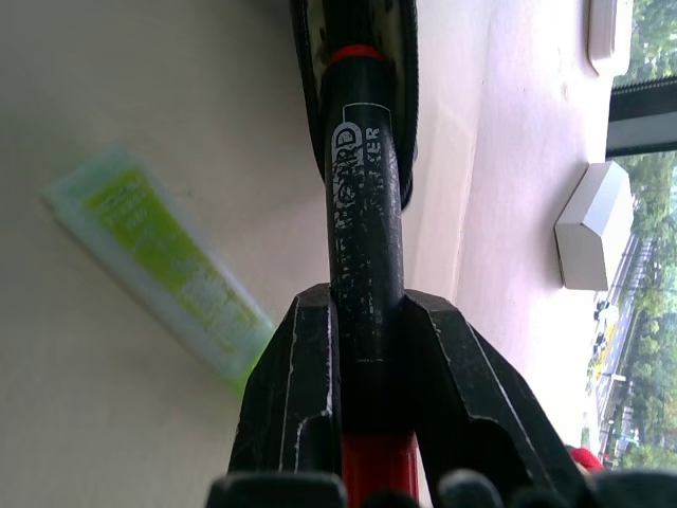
Query: Is the camera more than 7 centimetres away from the highlighter @ x=160, y=259? Reply YES or NO.
Result: YES
Query: Range to the spot at pixel x=376, y=359 in cm? No need to be exact. Don't use digits.
Result: eight centimetres
Query: Depth estimate for the red marker @ x=362, y=227, please. Report lengths in cm. No need to be exact. Don't use digits.
Result: nine centimetres
